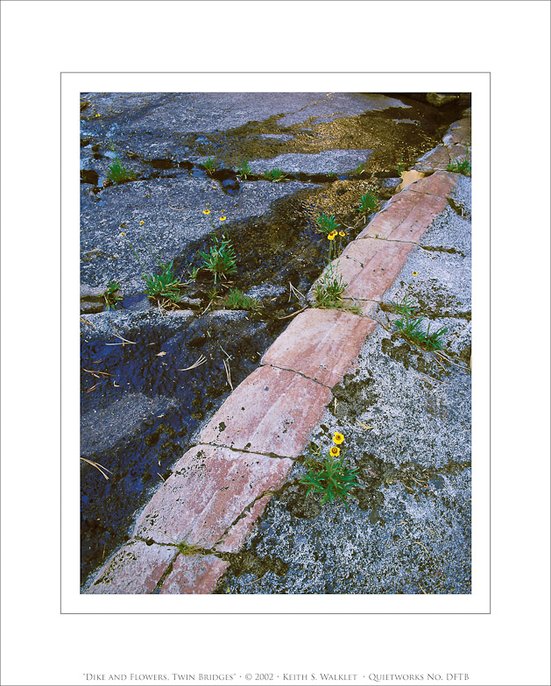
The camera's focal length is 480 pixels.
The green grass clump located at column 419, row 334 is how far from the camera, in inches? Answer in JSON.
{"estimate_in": 53.4}
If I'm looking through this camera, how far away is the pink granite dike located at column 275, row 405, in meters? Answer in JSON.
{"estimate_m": 1.218}
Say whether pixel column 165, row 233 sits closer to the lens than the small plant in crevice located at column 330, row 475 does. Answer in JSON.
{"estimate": false}
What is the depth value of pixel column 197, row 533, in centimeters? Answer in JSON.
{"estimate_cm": 103.1}
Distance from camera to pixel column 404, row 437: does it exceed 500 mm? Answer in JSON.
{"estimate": true}
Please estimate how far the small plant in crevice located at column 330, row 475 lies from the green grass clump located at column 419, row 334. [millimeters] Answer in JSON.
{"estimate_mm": 515}
